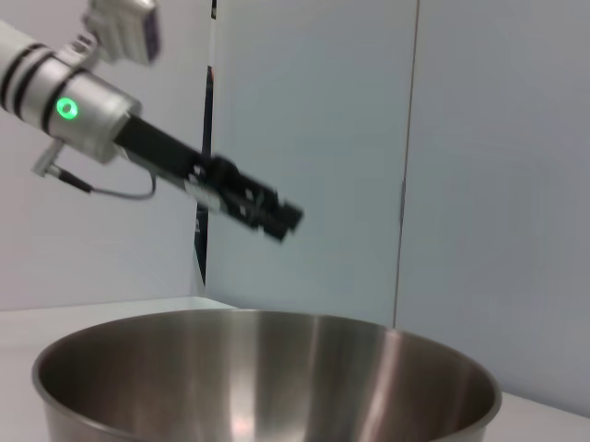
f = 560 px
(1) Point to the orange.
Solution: Not in frame
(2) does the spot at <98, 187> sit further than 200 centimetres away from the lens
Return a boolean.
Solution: False
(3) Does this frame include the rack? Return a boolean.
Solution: False
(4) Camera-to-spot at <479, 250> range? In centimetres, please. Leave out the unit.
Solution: 57.4
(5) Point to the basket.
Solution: Basket not found
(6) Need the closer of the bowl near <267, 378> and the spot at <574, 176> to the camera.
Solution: bowl near <267, 378>
